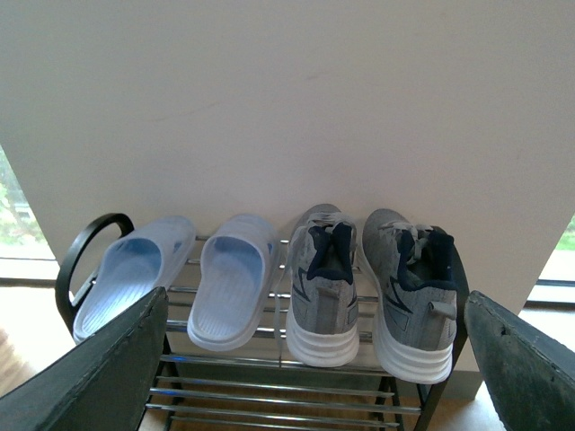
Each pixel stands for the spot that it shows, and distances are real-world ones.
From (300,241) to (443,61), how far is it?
0.964 feet

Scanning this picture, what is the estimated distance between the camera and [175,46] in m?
0.467

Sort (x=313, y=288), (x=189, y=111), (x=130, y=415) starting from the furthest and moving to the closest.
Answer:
1. (x=189, y=111)
2. (x=313, y=288)
3. (x=130, y=415)

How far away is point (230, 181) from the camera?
55.9 cm

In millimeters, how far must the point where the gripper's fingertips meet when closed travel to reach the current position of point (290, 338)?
313

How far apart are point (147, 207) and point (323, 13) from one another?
0.394 metres

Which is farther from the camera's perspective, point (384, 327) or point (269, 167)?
point (269, 167)

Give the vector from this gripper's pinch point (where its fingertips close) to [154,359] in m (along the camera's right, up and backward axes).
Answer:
(-0.042, -0.013, 0.010)

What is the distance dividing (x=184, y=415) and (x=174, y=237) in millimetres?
530

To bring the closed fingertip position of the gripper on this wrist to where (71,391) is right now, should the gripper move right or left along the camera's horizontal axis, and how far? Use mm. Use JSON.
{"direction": "left", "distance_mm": 46}

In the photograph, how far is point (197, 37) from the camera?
0.459 meters

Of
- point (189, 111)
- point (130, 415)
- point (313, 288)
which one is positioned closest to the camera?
point (130, 415)

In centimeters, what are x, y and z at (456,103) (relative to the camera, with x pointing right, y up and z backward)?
(22.9, 15.7, -48.1)

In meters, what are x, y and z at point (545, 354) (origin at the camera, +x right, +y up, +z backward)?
(0.052, -0.027, -0.071)

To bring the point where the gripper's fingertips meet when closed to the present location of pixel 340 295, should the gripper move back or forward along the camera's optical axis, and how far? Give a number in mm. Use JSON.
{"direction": "forward", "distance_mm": 266}

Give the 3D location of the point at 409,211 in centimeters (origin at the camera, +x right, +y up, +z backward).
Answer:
(19.1, 1.3, -56.3)

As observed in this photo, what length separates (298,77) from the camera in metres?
0.475

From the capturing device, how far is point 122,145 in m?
0.545

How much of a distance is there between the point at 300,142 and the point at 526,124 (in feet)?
1.026

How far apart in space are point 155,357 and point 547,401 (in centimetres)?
8.8

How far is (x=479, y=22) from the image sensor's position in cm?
43.2

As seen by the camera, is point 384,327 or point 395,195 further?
point 395,195

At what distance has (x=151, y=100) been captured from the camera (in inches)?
19.94

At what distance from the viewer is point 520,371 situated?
0.252 ft

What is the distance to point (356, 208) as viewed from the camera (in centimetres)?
56.2
